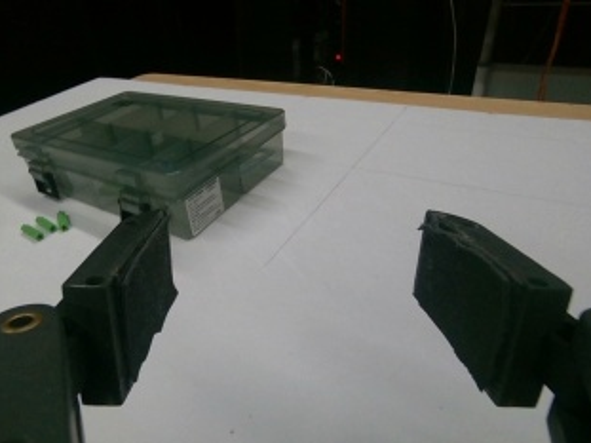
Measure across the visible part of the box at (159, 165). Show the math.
Physical size ≈ 20.7 cm
Endpoints: (18, 149), (263, 177)
Apparent size = √((263 - 18)² + (177 - 149)²) = 247 px
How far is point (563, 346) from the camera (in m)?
0.066
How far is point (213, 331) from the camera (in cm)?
21.3
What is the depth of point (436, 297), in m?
0.094
